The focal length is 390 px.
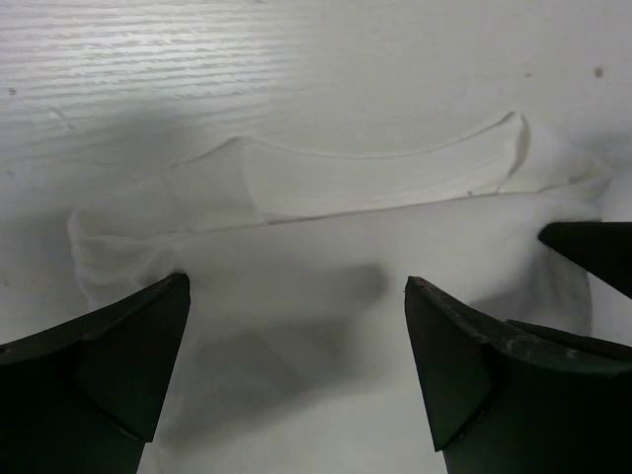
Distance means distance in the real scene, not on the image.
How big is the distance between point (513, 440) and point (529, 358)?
1.6 centimetres

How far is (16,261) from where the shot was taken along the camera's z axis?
14.1 centimetres

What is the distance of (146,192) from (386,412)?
7.25 inches

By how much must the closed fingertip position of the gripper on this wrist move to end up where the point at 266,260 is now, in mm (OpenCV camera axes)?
(-14, -8, 25)

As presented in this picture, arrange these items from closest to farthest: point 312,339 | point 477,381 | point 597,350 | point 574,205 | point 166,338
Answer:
point 477,381
point 166,338
point 597,350
point 312,339
point 574,205

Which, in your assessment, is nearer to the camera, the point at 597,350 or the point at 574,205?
the point at 597,350

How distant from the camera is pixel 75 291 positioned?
152 millimetres

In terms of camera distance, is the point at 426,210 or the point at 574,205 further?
the point at 574,205

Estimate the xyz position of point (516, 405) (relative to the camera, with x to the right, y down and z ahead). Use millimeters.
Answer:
(37, 29, 68)

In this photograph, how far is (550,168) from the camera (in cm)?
22.9

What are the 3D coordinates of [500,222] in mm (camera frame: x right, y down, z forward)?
(110, -10, 221)

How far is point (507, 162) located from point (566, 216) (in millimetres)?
65

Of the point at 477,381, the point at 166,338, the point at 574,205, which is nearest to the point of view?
the point at 477,381

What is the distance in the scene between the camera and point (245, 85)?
0.500ft

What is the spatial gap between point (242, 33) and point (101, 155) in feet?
0.229

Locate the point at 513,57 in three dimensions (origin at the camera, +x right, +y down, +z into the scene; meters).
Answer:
(0.104, -0.093, 0.196)

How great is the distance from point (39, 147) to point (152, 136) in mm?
37

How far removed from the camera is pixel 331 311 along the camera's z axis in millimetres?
194

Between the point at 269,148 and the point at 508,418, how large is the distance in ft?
0.422

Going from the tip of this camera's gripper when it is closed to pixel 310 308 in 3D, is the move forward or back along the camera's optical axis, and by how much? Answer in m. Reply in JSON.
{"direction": "forward", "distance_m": 0.040}

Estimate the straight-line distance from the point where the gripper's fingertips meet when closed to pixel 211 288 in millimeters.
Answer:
42

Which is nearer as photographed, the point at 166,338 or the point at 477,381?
the point at 477,381

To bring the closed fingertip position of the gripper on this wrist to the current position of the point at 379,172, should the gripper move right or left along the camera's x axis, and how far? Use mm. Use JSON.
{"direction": "right", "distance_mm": 40}

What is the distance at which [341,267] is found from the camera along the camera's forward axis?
0.189 m

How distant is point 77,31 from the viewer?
12.8cm

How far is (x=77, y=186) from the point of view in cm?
14.1

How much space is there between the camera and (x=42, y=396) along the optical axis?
0.070 meters
